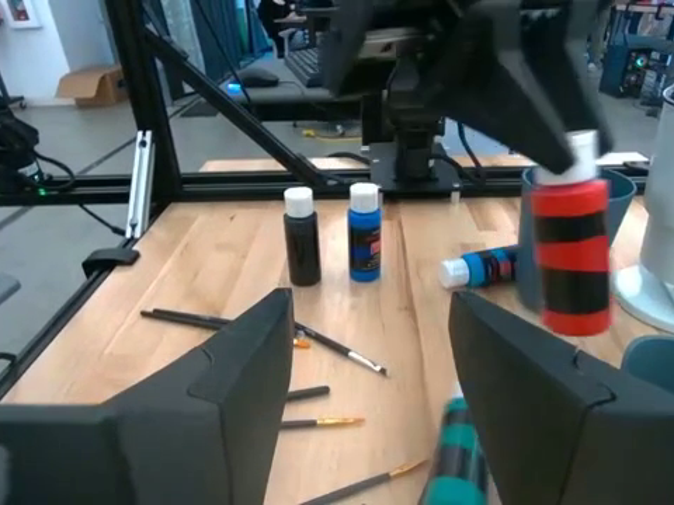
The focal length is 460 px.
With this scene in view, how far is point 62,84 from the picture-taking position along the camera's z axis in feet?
15.108

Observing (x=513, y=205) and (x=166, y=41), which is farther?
(x=513, y=205)

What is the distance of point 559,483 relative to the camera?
0.064 metres

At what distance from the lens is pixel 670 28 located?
3.888 metres

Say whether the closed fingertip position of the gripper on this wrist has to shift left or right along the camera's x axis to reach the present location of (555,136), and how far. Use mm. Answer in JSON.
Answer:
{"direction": "right", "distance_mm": 84}

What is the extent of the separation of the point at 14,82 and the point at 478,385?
5917 mm

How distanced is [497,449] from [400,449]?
0.241 metres

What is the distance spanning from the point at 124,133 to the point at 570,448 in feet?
14.455

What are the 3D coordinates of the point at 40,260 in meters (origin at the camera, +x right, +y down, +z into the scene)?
(-1.448, 0.037, 2.201)

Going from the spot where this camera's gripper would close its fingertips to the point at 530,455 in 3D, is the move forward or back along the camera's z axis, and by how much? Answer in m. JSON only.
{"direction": "back", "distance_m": 0.037}

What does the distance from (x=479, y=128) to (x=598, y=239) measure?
74mm

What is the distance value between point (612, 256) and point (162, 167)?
584 millimetres

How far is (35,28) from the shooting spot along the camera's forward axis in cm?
442.7

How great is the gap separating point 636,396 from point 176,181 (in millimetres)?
675

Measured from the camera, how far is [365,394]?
34.4cm

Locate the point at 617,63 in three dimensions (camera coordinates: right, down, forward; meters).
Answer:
(2.598, -1.751, 4.196)

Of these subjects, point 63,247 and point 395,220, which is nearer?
point 395,220

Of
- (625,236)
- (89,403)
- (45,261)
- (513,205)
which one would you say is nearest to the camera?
(89,403)

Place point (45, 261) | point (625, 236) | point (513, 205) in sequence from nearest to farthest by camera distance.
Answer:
1. point (625, 236)
2. point (513, 205)
3. point (45, 261)

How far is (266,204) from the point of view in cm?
65.7

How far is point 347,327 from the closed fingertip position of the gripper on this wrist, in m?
0.309

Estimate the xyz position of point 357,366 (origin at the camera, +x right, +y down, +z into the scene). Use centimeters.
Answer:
(1.7, 9.3, 37.1)

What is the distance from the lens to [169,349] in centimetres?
39.7

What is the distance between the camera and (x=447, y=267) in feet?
1.455

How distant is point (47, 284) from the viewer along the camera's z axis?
2.021 m

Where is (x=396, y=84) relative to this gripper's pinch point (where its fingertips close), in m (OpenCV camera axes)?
(0.018, -0.100, 0.110)

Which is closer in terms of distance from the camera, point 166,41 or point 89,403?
point 89,403
